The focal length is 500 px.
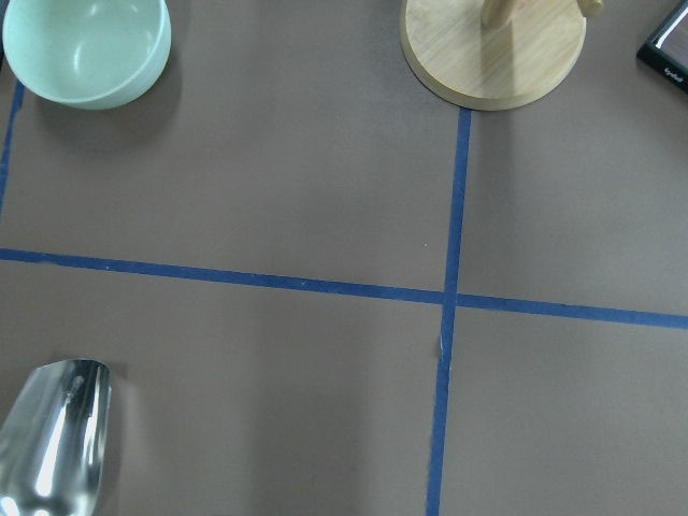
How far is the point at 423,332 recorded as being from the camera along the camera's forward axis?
391 millimetres

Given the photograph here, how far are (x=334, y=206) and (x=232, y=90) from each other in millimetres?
137

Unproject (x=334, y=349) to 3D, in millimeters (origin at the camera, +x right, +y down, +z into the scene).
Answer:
(-8, 75, 396)

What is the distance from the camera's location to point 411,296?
395 millimetres

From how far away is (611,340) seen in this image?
0.378m

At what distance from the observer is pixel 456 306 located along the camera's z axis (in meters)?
0.391

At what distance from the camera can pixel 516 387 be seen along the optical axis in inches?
14.96

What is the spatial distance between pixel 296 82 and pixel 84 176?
0.202 meters

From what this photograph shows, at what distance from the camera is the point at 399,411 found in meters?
0.386

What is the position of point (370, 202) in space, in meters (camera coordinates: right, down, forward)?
(0.020, -0.044, 0.408)

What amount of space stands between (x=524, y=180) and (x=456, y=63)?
0.108 m

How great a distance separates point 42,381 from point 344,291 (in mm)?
251

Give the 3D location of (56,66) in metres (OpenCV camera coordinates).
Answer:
(-0.246, -0.162, 0.422)

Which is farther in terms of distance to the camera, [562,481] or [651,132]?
[651,132]

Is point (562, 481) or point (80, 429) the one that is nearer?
point (562, 481)

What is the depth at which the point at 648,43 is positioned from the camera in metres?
0.390

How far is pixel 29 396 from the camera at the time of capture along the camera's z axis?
0.397m

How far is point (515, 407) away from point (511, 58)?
274mm

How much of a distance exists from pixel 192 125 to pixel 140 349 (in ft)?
0.642

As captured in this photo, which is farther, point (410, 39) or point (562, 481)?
point (410, 39)

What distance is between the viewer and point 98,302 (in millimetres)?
420
